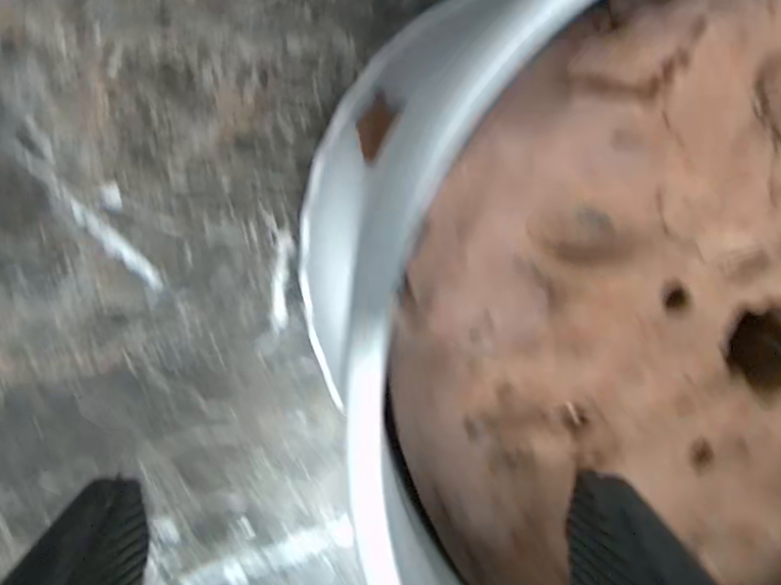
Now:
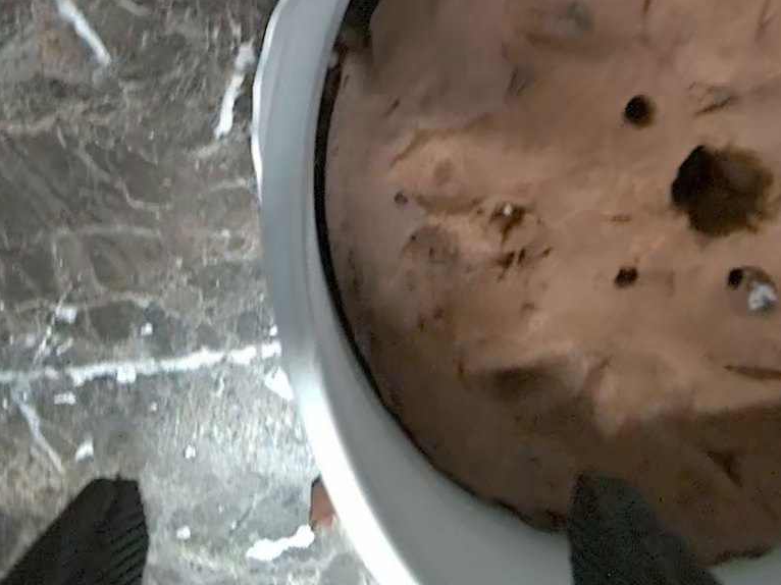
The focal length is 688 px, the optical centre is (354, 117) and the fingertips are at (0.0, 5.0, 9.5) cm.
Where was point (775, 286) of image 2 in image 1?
out of view
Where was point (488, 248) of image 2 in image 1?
[562, 449]
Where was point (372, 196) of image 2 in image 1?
[442, 427]
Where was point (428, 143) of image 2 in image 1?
[484, 369]
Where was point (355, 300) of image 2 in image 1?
[448, 528]
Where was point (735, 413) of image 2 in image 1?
out of view
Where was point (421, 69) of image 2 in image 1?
[463, 306]
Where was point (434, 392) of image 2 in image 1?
out of view
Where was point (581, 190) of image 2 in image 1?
[637, 384]
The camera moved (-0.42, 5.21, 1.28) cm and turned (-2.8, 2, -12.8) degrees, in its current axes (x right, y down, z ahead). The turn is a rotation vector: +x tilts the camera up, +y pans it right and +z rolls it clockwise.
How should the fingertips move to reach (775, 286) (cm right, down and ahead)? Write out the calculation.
Same point in image 1: out of view, so can't triangulate
Estimated depth ≈ 16.8 cm
Right of the camera ≈ 10.3 cm
Down from the camera ≈ 3.9 cm
Offset = (right, down, depth) - fingertips = (10.3, 3.9, 16.8) - (0.0, 5.0, 9.5) = (10.3, -1.1, 7.3) cm
Is that point where the fingertips would close? no
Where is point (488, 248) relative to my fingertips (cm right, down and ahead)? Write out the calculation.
Same point in image 1: (562, 449)
Lens distortion: small
Without the rotation = (562, 449) rotated by (2.8, -2, 12.8) degrees = (459, 440)
Disparity in y = 440 - 248 = 192 px
Pixels from centre = 440 - 117 = 323 px
Depth = (focal length · move down - pixels from centre · move ahead) / disparity = (688 · 5.21 - 323 · 1.28) / 192 = (3584.48 - 413.44) / 192 = 3171.04 / 192 = 16.5 cm
Right of the camera ≈ 3.2 cm
Down from the camera ≈ 2.9 cm
Offset = (right, down, depth) - fingertips = (3.2, 2.9, 16.5) - (0.0, 5.0, 9.5) = (3.2, -2.1, 7.0) cm
Is that point where the fingertips would close? no
